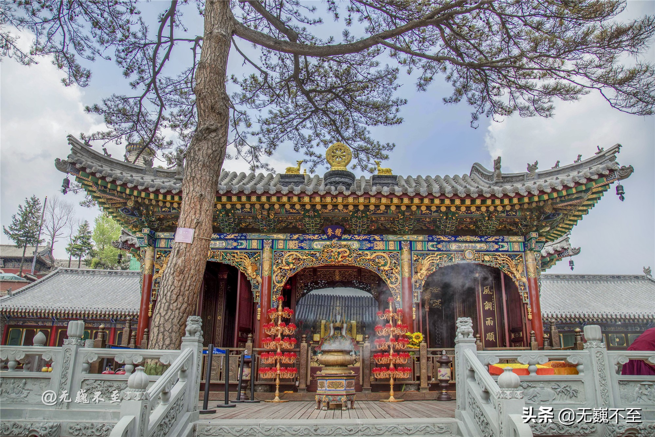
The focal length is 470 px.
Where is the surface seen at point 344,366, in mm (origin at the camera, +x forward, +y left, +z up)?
(6043, -217, -1899)

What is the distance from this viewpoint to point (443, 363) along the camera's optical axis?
7.00m

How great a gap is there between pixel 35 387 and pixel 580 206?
26.1 ft

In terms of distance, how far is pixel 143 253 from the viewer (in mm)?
8352

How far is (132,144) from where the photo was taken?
827 centimetres

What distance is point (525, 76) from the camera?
7.00m

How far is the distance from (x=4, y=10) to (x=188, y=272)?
4770mm

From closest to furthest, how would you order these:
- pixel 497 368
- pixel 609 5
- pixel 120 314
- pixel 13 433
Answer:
pixel 13 433
pixel 497 368
pixel 609 5
pixel 120 314

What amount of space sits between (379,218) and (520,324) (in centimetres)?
305

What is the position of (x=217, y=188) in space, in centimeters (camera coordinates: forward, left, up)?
(620, 146, 39)

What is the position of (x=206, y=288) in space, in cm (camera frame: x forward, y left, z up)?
(963, 248, -144)

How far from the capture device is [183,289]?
5.00m

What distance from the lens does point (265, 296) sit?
7.97 meters

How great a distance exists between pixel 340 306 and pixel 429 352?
355 centimetres

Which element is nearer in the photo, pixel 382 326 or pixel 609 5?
pixel 609 5

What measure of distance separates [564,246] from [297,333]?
6.64 m

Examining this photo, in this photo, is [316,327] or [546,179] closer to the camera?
[546,179]

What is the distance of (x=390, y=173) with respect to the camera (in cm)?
984

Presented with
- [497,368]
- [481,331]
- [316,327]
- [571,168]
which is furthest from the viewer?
[316,327]

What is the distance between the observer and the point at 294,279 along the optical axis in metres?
9.84

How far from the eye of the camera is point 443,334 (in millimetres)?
10398

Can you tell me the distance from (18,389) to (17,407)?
0.63ft
